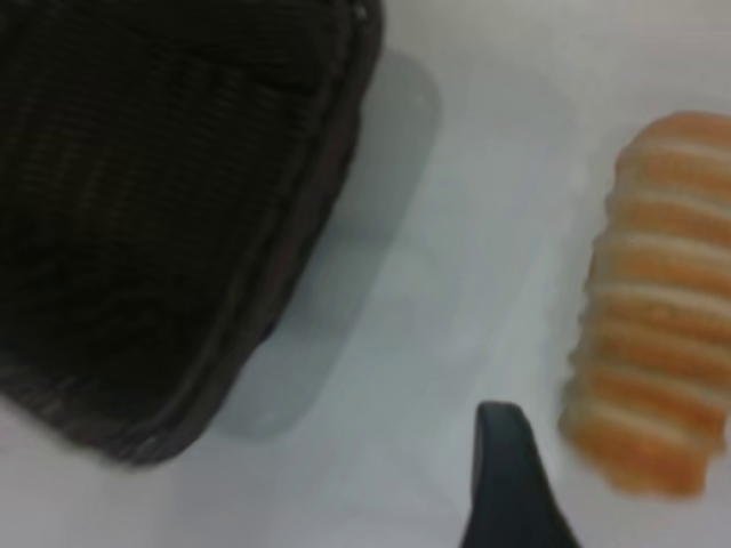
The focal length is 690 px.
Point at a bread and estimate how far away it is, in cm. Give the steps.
Position in the image: (657, 308)
Edges: (631, 491), (699, 111)
Span in pixels = sqrt((699 - 631)**2 + (491 - 111)**2) = 386 px
Physical span ~ 15.2 cm
Distance = focal length * physical span / span in pixels = 690 * 15.2 / 386 = 27.2 cm
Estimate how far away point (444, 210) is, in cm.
33.4
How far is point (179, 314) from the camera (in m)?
0.332
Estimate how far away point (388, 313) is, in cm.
33.2
